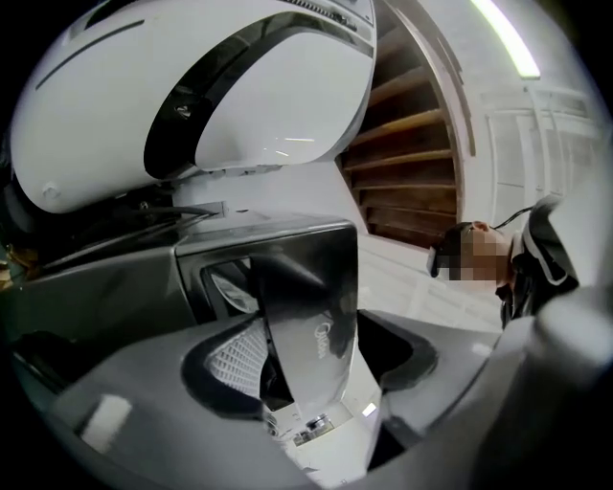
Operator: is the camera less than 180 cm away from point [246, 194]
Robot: yes
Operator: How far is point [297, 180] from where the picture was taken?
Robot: 144.1 cm
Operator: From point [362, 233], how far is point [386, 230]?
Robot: 35.4 cm
